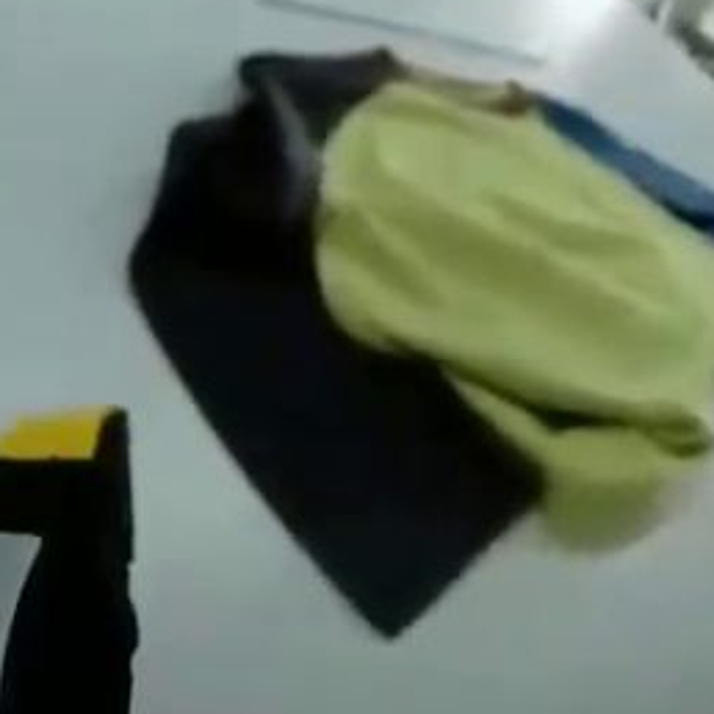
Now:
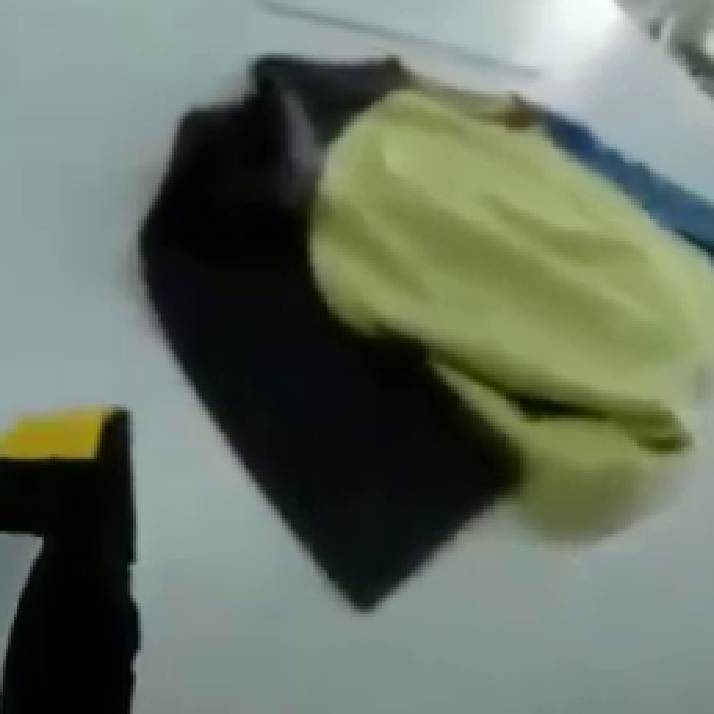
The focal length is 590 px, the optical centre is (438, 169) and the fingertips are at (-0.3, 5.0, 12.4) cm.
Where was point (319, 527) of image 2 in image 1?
[325, 539]
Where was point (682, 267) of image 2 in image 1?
[692, 258]
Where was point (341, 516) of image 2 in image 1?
[350, 529]
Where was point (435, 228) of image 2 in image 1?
[439, 229]
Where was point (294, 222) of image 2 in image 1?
[299, 232]
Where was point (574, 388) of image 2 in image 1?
[592, 397]
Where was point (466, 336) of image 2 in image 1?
[480, 347]
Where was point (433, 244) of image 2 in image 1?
[437, 247]
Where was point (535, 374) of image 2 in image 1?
[552, 384]
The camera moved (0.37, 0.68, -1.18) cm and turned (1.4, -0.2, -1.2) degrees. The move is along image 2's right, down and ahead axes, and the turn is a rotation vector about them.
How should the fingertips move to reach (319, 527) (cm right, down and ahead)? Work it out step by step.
Match in image 1: (325, 539)
Lens distortion: too large to triangulate
Estimated depth ≈ 17.1 cm
Right of the camera ≈ -4.0 cm
Down from the camera ≈ 12.2 cm
From the fingertips = (right, down, depth) − fingertips = (-4.0, 12.2, 17.1) − (-0.3, 5.0, 12.4) = (-3.7, 7.2, 4.7) cm
Between the fingers? no
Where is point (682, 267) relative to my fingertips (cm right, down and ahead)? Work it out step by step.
Match in image 1: (692, 258)
Lens distortion: too large to triangulate
Estimated depth ≈ 33.8 cm
Right of the camera ≈ 15.1 cm
Down from the camera ≈ 6.0 cm
From the fingertips = (right, down, depth) − fingertips = (15.1, 6.0, 33.8) − (-0.3, 5.0, 12.4) = (15.4, 1.0, 21.4) cm
Between the fingers? no
